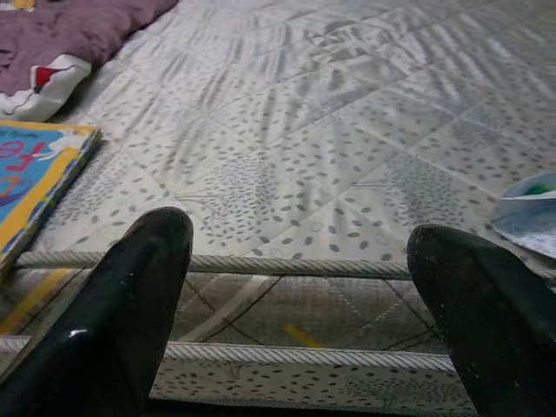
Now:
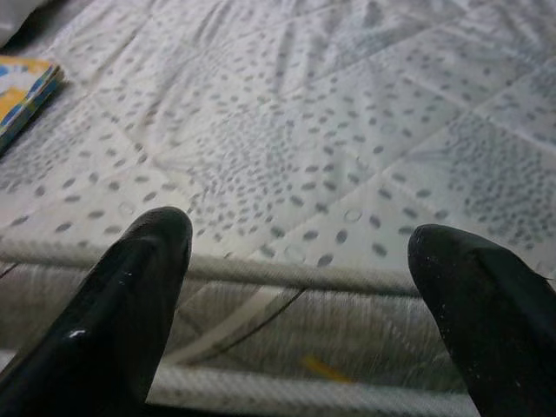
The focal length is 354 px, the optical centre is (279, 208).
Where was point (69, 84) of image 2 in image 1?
[106, 142]
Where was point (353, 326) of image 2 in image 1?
[317, 298]
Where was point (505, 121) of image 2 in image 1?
[428, 157]
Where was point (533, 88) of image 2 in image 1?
[451, 132]
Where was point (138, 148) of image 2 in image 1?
[162, 186]
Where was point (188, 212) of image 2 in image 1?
[200, 228]
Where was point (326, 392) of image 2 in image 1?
[304, 354]
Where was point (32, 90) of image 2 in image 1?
[82, 148]
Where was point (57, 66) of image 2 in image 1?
[98, 129]
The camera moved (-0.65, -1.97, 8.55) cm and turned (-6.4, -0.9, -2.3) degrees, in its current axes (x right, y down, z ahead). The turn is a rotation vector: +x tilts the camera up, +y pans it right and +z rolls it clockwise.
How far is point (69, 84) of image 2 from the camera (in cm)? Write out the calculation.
Same point in image 1: (106, 142)
Lens distortion: small
With the camera's turn undone = (106, 142) rotated by (6.4, 0.9, 2.3) degrees = (112, 94)
Disparity in x = 112 - 69 = 43 px
Pixels from centre = 112 - 279 = -167 px
Depth = (focal length * move right - pixels from centre * move ahead) / disparity = (354 * (-0.65) - (-167) * 8.55) / 43 = (-230.1 - (-1427.85)) / 43 = 1197.75 / 43 = 27.9 cm
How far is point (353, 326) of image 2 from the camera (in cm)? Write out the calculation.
Same point in image 1: (317, 298)
Lens distortion: small
With the camera's turn undone = (317, 298) rotated by (6.4, 0.9, 2.3) degrees = (319, 259)
Disparity in y = 259 - 326 = -67 px
Pixels from centre = 259 - 208 = 51 px
Depth = (focal length * move down - pixels from centre * move ahead) / disparity = (354 * (-1.97) - 51 * 8.55) / (-67) = (-697.38 - 436.05) / (-67) = -1133.43 / (-67) = 16.9 cm
